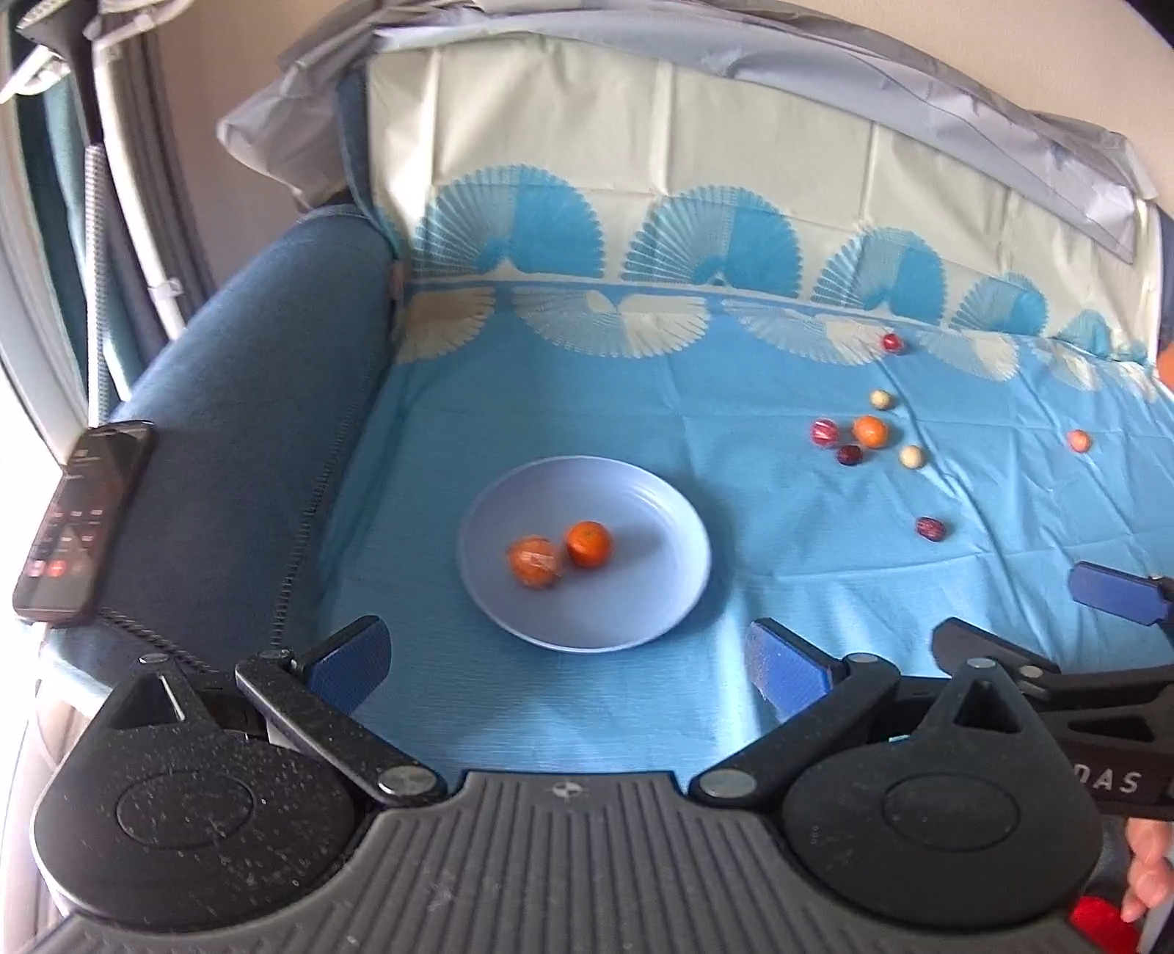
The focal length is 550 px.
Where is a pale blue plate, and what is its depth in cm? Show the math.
Location: (661, 529)
Edge pixels: (456, 554), (711, 554)
Size in the image = 711 - 456 = 255 px
Physical size ≈ 19.5 cm
Distance = focal length · physical size / size in the image = 550 · 19.5 / 255 = 42.1 cm
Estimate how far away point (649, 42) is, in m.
0.50
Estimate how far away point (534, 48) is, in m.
0.52
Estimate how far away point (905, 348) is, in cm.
68.2
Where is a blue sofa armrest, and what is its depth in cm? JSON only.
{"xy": [243, 412], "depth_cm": 35.5}
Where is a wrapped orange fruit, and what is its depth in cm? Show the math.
Location: (536, 562)
Edge pixels: (524, 538), (548, 586)
Size in the image = √((548 - 524)² + (586 - 538)²) = 54 px
Physical size ≈ 4.0 cm
Distance = focal length · physical size / size in the image = 550 · 4.0 / 54 = 40.7 cm
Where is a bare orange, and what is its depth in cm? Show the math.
Location: (589, 544)
Edge pixels: (565, 545), (613, 545)
Size in the image = 613 - 565 = 48 px
Physical size ≈ 3.7 cm
Distance = focal length · physical size / size in the image = 550 · 3.7 / 48 = 42.4 cm
